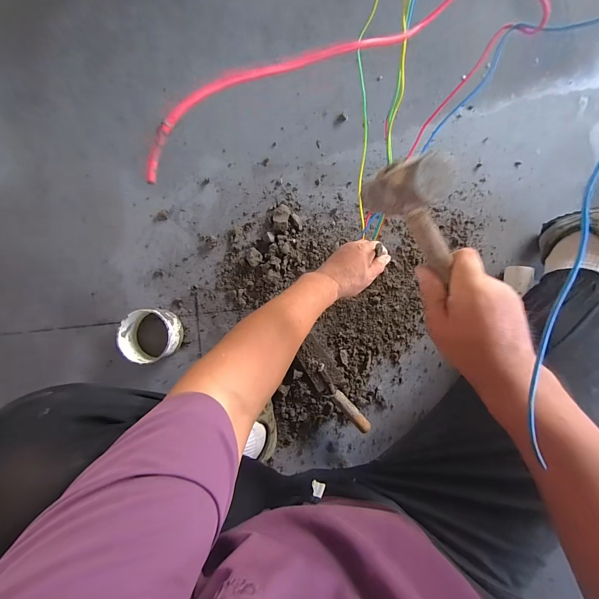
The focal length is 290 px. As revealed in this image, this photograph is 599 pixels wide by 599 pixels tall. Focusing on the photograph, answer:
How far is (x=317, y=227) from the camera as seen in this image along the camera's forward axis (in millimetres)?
661

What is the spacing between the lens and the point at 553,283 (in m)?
0.529

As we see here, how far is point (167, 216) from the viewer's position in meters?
0.667

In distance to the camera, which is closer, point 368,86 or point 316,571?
point 316,571

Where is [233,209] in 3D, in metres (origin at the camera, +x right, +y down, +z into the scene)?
(-0.151, -0.208, 0.670)

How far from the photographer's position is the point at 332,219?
2.166 feet

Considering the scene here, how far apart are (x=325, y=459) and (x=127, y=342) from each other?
0.491 m

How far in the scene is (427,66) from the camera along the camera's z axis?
0.663 meters

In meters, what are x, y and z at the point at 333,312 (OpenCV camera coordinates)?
(0.074, 0.028, 0.650)

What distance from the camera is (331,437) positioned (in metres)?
0.640

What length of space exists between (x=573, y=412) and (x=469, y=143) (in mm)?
629

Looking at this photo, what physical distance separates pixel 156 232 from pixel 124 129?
24.4 centimetres

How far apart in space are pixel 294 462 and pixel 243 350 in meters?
0.462

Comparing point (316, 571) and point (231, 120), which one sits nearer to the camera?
point (316, 571)

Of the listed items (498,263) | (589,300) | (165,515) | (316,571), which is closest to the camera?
(165,515)

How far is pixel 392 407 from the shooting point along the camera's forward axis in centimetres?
64.0

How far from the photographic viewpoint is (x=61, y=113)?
2.191 feet

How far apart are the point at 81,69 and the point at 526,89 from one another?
102.9 cm

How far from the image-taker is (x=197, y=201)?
2.210ft

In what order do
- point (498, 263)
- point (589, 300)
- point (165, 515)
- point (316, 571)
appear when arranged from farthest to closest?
1. point (498, 263)
2. point (589, 300)
3. point (316, 571)
4. point (165, 515)

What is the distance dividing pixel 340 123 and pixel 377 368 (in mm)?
561

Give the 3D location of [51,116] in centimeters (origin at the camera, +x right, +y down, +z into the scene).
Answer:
(-57.3, -42.3, 67.0)
